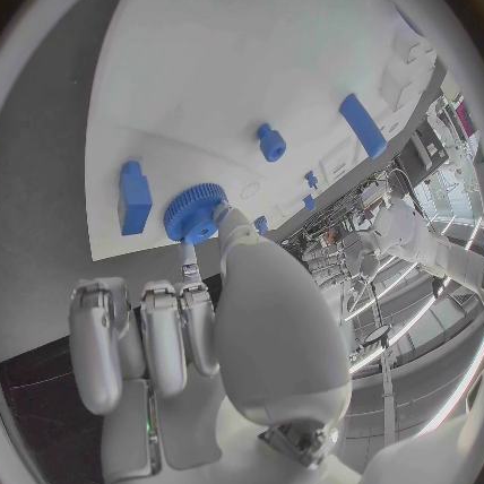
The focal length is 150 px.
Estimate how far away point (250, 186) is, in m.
0.142
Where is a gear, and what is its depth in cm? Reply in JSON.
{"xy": [192, 214], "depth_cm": 11.6}
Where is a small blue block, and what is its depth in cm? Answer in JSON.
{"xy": [136, 196], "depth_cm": 6.0}
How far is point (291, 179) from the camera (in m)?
0.170
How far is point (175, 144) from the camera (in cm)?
6.7
